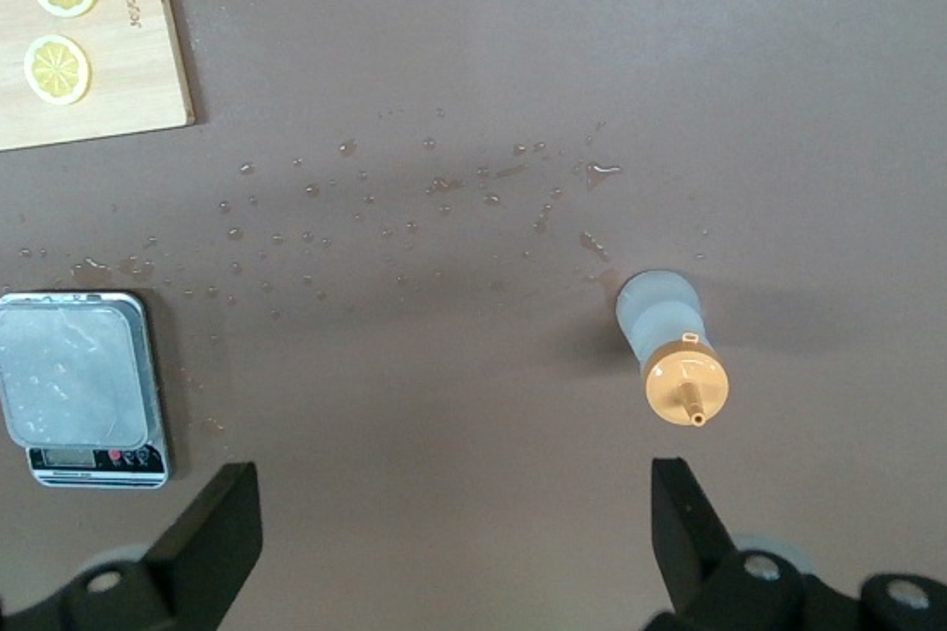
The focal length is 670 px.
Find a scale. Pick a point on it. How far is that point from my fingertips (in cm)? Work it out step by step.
Where the fingertips would meet: pixel (457, 468), depth ≈ 16.4 cm
Scale: pixel (69, 352), depth ≈ 60.7 cm
Forward = object depth - fingertip depth = 60.7 - 16.4 = 44.3 cm
Right of the fingertips ≈ -38.8 cm
Down from the fingertips ≈ 5.6 cm
Straight-line distance = √(forward² + right² + down²) = √(44.3² + (-38.8)² + 5.6²) = 59.2 cm
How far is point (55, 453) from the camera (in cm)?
65.1
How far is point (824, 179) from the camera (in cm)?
54.6
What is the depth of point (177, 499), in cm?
67.8
